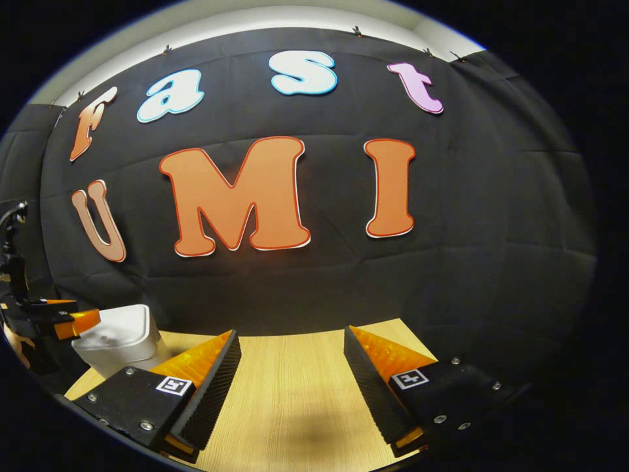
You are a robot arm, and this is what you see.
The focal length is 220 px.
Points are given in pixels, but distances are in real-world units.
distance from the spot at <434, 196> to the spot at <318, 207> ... 38.5 centimeters
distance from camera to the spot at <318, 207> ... 52.5 centimeters
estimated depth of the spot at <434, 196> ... 57.9 centimeters
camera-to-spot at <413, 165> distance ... 54.1 centimeters
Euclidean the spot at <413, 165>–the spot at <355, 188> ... 21.3 centimeters
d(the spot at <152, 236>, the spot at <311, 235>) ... 45.3 centimeters
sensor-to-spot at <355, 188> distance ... 52.9 centimeters
